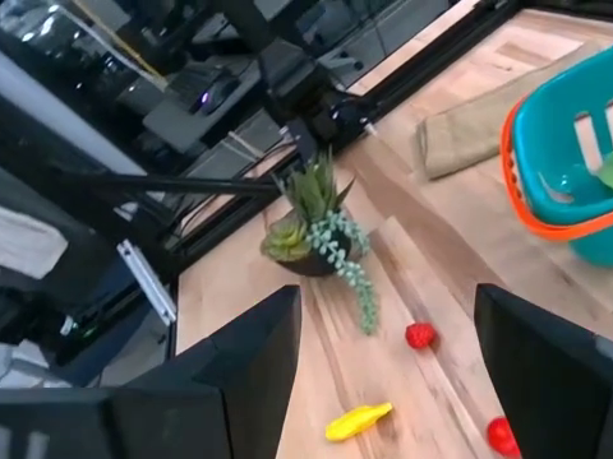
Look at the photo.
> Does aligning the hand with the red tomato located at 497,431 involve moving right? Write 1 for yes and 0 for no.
1
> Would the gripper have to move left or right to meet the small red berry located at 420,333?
right
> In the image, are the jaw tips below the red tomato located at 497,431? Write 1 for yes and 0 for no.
0
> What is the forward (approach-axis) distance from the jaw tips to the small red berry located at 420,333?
~8 inches
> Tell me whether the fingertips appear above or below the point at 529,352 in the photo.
above
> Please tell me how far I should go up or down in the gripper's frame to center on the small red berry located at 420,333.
down: 6 inches
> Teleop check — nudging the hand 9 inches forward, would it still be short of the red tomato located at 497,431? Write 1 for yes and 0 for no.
0
